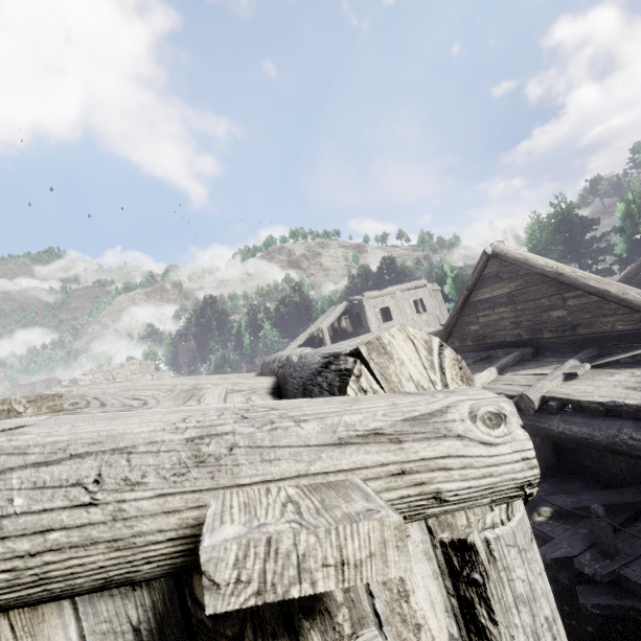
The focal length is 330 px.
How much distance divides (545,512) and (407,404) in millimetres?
8293

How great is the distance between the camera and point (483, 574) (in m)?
0.96

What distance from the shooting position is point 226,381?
3079mm

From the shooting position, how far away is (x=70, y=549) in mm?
745

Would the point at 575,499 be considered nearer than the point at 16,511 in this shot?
No

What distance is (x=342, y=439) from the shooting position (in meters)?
0.97

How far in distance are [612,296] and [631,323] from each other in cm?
64

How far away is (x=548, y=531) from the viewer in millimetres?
6563

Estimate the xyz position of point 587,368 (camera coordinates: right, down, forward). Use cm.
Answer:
(543, 99, 675)

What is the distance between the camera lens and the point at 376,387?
1.20 metres

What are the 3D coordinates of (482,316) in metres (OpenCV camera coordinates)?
(5.16, -0.12, 10.59)

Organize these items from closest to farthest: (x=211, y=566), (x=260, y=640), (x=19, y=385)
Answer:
1. (x=211, y=566)
2. (x=260, y=640)
3. (x=19, y=385)

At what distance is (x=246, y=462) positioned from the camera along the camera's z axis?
0.88 metres

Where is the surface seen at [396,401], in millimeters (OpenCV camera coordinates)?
(261, 276, 1139)

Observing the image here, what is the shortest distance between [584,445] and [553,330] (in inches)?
138

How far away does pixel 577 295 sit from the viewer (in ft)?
25.0

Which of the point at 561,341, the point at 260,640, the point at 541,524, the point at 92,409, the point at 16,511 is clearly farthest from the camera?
the point at 561,341

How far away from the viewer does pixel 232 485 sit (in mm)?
847

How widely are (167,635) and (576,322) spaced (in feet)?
31.1

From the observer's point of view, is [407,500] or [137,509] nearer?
[137,509]

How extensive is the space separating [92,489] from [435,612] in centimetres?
102

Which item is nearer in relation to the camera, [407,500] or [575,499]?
[407,500]

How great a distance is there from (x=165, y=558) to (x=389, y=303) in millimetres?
20070
